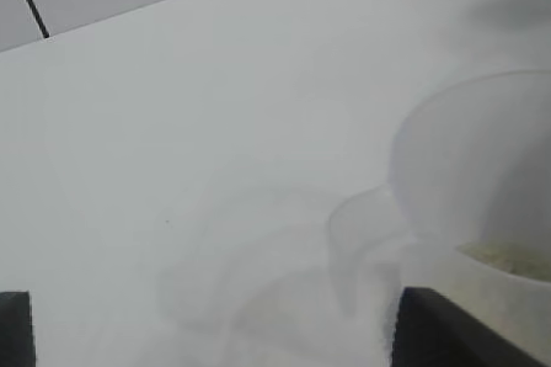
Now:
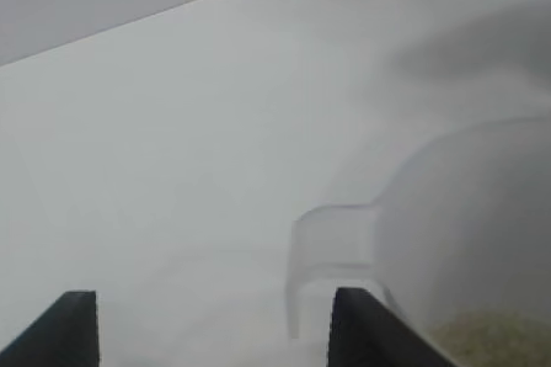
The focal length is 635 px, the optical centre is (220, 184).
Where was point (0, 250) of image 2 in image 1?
[132, 155]
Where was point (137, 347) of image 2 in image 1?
[246, 226]
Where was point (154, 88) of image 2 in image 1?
[255, 32]
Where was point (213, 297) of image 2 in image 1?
[307, 193]
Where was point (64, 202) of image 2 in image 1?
[182, 121]
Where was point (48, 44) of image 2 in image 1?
out of view
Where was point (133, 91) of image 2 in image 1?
[236, 35]
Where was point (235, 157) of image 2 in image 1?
[326, 88]
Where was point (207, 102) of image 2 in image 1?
[301, 45]
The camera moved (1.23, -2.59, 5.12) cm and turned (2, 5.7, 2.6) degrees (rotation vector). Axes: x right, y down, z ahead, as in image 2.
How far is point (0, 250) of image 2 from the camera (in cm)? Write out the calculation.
Same point in image 1: (132, 155)
Lens distortion: small
Without the rotation = (132, 155) rotated by (-2, -5.7, -2.6) degrees = (66, 182)
Disparity in y = 182 − 250 = -68 px
Pixels from centre = 182 − 184 = -2 px
Depth = (focal length × move down − pixels from centre × move ahead) ÷ disparity = (635 × (-2.59) − (-2) × 5.12) ÷ (-68) = (-1644.65 − (-10.24)) ÷ (-68) = -1634.41 ÷ (-68) = 24.0 cm
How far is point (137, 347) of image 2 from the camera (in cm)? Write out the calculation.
Same point in image 1: (246, 226)
Lens distortion: small
Without the rotation = (246, 226) rotated by (-2, -5.7, -2.6) degrees = (185, 249)
Disparity in y = 249 − 347 = -98 px
Pixels from centre = 249 − 184 = 65 px
Depth = (focal length × move down − pixels from centre × move ahead) ÷ disparity = (635 × (-2.59) − 65 × 5.12) ÷ (-98) = (-1644.65 − 332.8) ÷ (-98) = -1977.45 ÷ (-98) = 20.2 cm
